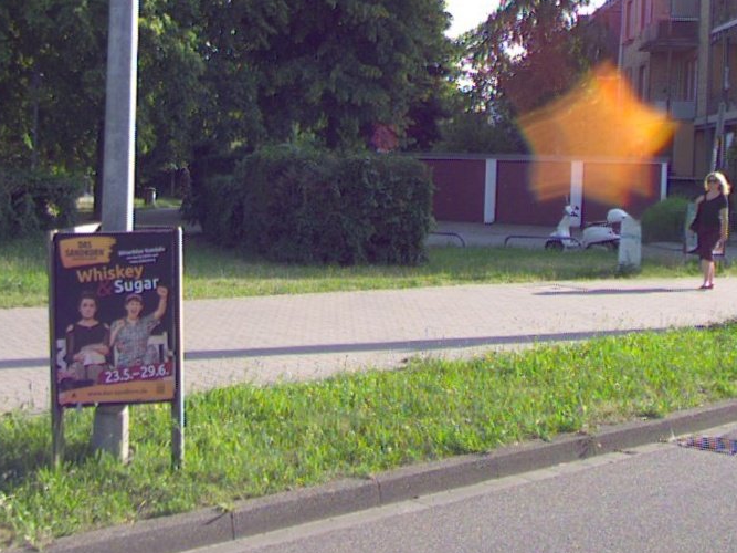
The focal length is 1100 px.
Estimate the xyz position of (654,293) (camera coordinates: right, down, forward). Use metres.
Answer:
(3.78, 0.20, 15.47)

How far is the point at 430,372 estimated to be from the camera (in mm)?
8399

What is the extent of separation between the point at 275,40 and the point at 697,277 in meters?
12.6

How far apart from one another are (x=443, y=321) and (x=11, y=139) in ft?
89.2

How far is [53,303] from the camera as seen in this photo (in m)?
5.42

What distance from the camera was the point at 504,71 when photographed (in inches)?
2154

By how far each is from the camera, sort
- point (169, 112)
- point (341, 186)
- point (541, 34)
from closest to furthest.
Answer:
1. point (341, 186)
2. point (169, 112)
3. point (541, 34)

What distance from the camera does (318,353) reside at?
9128 mm

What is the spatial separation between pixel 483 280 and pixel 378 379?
26.5 feet

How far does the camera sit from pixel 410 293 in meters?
13.8

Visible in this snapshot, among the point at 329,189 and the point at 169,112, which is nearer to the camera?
the point at 329,189

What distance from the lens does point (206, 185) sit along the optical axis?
24.2 meters

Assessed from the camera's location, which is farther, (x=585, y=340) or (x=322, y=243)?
(x=322, y=243)

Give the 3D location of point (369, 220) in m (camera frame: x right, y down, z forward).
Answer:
(-0.03, -0.90, 18.43)

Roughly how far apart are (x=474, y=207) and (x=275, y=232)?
21016mm

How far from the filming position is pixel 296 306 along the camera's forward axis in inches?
468

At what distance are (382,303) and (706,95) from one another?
44590 millimetres

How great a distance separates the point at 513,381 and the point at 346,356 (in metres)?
1.36

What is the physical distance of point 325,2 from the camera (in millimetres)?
25412

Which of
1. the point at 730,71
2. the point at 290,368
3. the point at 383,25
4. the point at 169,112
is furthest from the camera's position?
the point at 730,71

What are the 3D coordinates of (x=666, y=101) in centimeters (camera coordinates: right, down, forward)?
(1400, -811, 5439)

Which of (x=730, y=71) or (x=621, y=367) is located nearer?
(x=621, y=367)

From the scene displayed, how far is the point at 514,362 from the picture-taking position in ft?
30.0
